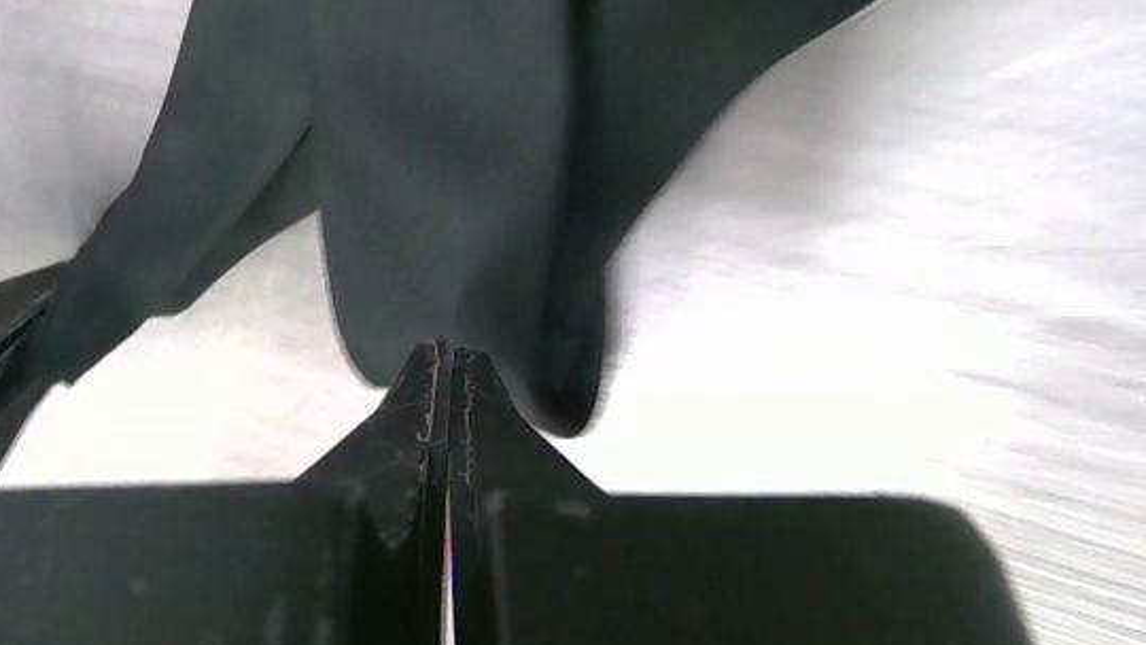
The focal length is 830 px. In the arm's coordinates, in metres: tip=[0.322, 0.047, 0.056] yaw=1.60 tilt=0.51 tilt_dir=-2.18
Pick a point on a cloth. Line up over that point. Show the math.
Cloth: pixel (427, 77)
Spot straight below the gripper: (523, 270)
Error right in the picture ≈ -0.022 m
Error up in the picture ≈ 0.039 m
Picture right, in the arm's axes = (cos(yaw), sin(yaw)) = (cos(1.60), sin(1.60)) = (-0.029, 1.000)
Picture up, in the arm's axes = (-sin(yaw), cos(yaw)) = (-1.000, -0.029)
Move = error right × picture right + error up × picture up = -0.022 × (-0.029, 1.000) + 0.039 × (-1.000, -0.029) = (-0.038, -0.023) m
Goal = tip + move = (0.322, 0.047) + (-0.038, -0.023) = (0.284, 0.024) m
Distance to move = √((-0.038)² + (-0.023)²) = 0.044 m
Lined up before the move (within 0.02 m)? 0.044 ≥ 0.02, so no
